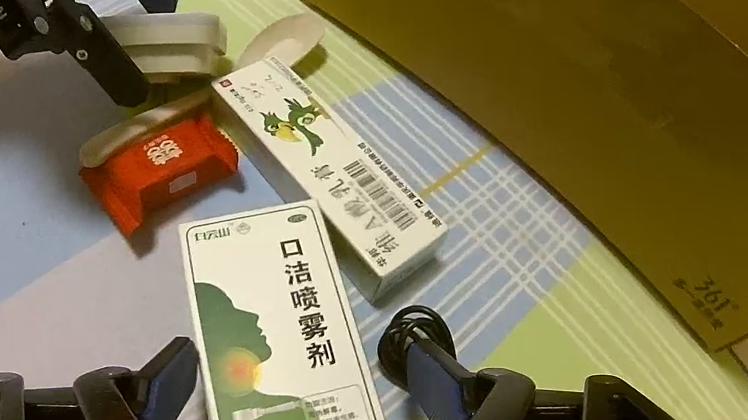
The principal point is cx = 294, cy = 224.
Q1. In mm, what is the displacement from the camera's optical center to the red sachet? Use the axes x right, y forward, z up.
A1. -59, 207, 25

